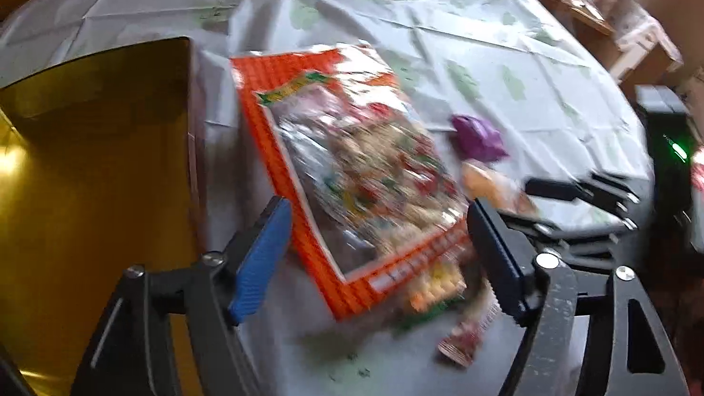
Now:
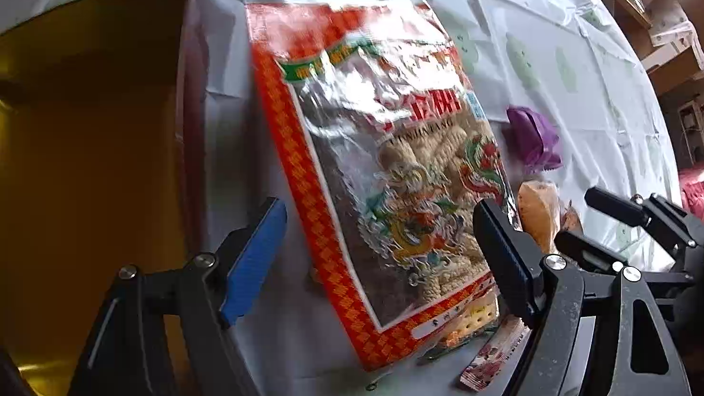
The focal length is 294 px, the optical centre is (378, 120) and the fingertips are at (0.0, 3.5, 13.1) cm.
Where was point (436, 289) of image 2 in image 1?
[388, 248]
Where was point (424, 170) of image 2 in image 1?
[367, 157]
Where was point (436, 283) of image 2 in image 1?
[388, 243]
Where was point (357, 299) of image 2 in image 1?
[327, 264]
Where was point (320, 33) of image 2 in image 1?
[285, 73]
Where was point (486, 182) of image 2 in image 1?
[422, 164]
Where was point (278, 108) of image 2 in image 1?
[258, 127]
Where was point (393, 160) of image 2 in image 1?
[341, 151]
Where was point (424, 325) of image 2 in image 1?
[382, 278]
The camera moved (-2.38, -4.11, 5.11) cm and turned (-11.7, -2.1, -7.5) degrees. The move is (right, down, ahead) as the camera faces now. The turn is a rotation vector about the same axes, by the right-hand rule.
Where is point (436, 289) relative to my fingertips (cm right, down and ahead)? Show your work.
Match in image 1: (388, 248)
Lens distortion: too large to triangulate
Estimated depth ≈ 12.7 cm
Right of the camera ≈ 2.9 cm
Down from the camera ≈ 8.4 cm
From the fingertips = (right, down, depth) - fingertips = (2.9, 8.4, 12.7) - (0.0, 3.5, 13.1) = (2.9, 4.9, -0.4) cm
Is that point where the fingertips would close? no
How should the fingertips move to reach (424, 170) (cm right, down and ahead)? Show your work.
Match in image 1: (367, 157)
Lens distortion: small
Corrected for the turn = (367, 157) rotated by (11.7, 2.1, 7.5) degrees = (377, 96)
Parallax in y = 96 - 170 = -74 px
Pixels from centre = 96 - 120 = -24 px
Depth = (focal length · move down - pixels from centre · move ahead) / parallax = (294 · (-4.11) - (-24) · 5.11) / (-74) = (-1208.34 - (-122.64)) / (-74) = -1085.7 / (-74) = 14.7 cm
Right of the camera = (x - centre x) · depth / focal length = (424 - 378) · 14.7 / 294 = 2.3 cm
Down from the camera = (y - centre y) · depth / focal length = (170 - 120) · 14.7 / 294 = 2.5 cm
From the fingertips = (right, down, depth) - fingertips = (2.3, 2.5, 14.7) - (0.0, 3.5, 13.1) = (2.3, -1.0, 1.6) cm
Is that point where the fingertips would close? no
